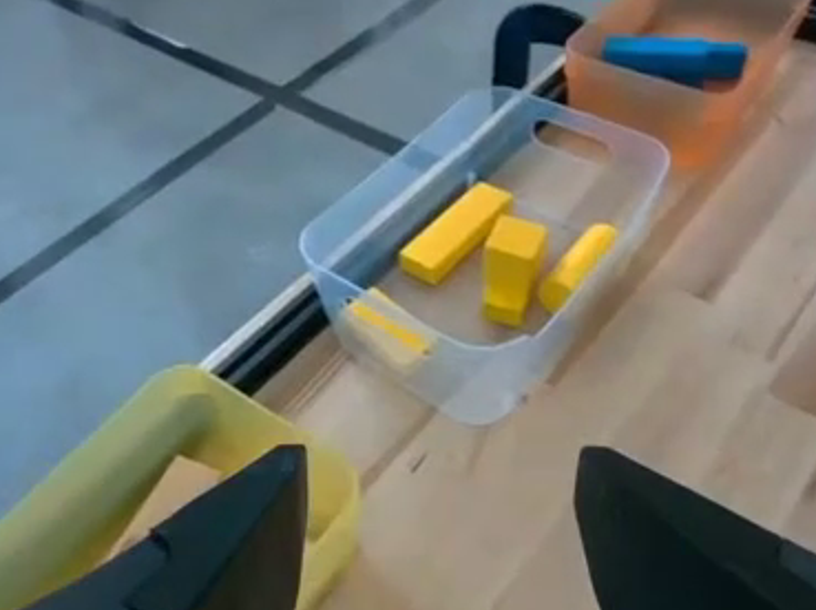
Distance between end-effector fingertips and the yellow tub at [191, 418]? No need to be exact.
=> about 12 inches
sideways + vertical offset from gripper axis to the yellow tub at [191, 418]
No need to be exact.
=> 5 inches to the left, then 4 inches down
